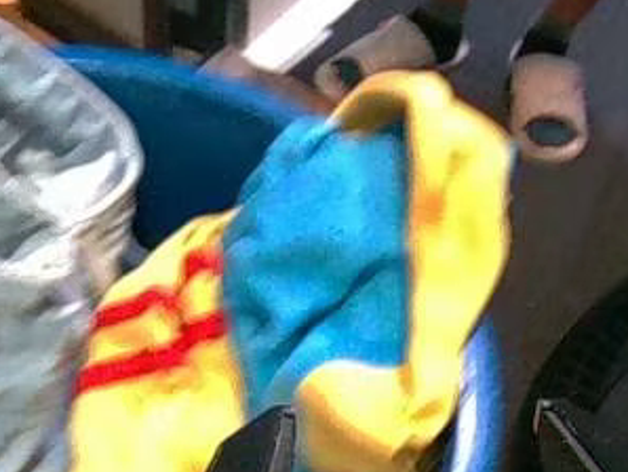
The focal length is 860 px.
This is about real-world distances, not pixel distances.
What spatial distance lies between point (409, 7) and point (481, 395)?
1.30m

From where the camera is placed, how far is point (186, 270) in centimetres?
36.1

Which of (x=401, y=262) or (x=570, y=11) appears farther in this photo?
(x=570, y=11)

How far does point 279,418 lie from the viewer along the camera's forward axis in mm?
104

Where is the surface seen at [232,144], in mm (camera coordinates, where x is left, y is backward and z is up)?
(37, -393, 41)

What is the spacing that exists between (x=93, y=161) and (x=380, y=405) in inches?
7.30

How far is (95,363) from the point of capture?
14.15 inches

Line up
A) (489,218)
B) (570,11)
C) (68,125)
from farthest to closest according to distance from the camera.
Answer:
(570,11)
(68,125)
(489,218)

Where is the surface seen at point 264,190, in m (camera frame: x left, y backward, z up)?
(0.020, -0.345, 0.017)

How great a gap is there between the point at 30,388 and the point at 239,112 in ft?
0.49

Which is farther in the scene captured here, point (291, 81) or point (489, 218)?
point (291, 81)

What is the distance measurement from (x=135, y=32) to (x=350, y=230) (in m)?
0.97

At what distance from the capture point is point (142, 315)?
0.36 m

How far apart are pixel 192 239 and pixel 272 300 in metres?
0.06

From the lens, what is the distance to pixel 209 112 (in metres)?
0.39

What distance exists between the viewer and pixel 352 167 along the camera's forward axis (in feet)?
1.10

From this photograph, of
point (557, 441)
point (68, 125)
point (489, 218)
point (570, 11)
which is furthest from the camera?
point (570, 11)

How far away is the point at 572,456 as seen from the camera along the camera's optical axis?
9.8cm

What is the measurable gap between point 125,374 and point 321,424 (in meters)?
0.10

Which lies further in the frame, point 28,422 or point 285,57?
point 285,57

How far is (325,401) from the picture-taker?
28.6cm

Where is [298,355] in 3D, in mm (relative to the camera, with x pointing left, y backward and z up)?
(6, -320, -45)

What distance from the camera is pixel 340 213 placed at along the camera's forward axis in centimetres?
32.8
